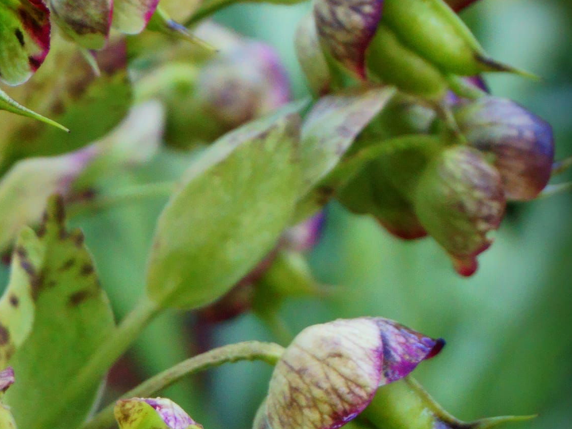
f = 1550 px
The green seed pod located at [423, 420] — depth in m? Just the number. 0.155
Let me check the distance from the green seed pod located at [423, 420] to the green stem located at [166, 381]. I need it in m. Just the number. 0.026
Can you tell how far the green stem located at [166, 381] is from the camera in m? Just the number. 0.159
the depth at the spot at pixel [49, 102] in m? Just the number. 0.187
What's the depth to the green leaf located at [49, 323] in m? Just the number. 0.180
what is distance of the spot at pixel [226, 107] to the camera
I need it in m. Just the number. 0.220
